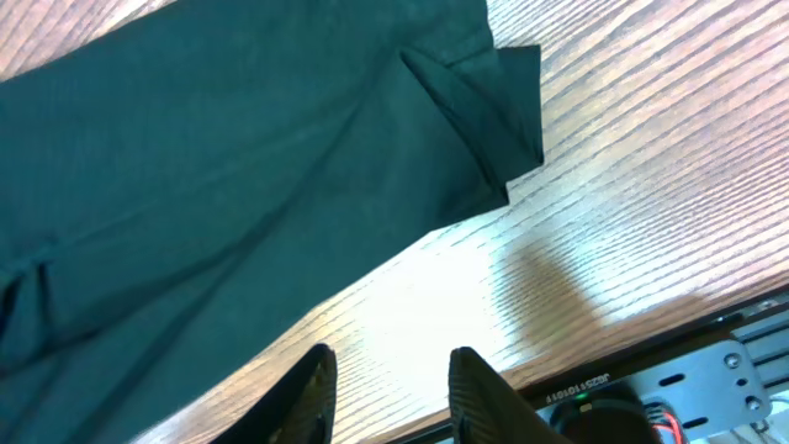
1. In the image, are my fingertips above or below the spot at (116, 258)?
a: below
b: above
a
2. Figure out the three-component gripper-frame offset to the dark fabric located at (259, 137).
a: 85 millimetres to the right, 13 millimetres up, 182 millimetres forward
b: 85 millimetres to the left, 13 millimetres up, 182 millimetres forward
b
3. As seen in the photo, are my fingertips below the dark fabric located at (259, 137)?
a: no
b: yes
b
